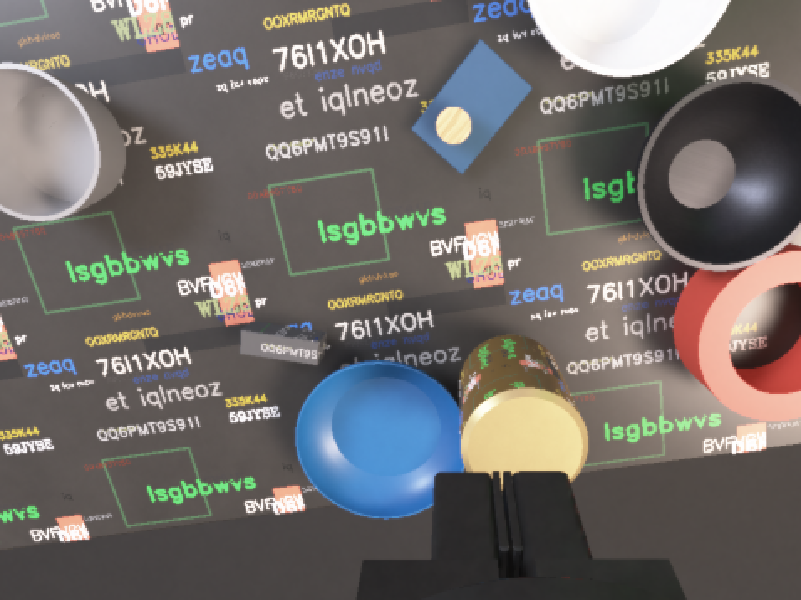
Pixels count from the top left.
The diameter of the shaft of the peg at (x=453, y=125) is 2.2 cm.
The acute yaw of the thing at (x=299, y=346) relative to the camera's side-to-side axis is 7 deg.
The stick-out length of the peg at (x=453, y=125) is 1.2 cm.
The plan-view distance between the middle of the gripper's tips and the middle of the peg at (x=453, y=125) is 8.6 cm.
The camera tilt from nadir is 15 deg.
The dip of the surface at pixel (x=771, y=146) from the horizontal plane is 48 deg.
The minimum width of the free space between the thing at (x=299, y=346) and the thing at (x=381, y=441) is 1.1 cm.
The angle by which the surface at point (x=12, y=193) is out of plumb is 9 deg.
